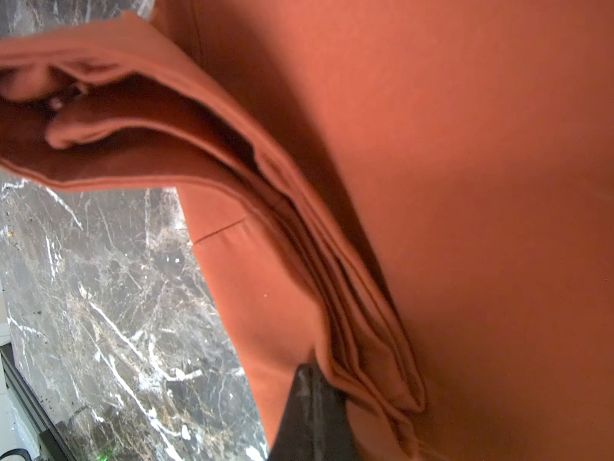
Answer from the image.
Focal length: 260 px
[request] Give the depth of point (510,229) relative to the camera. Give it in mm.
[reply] 64
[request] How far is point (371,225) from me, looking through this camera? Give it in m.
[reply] 0.08
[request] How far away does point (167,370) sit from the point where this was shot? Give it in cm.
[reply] 17
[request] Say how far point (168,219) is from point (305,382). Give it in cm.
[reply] 11
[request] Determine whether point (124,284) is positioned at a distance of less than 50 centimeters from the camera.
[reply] Yep.
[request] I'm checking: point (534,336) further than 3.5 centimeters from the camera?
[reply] Yep.
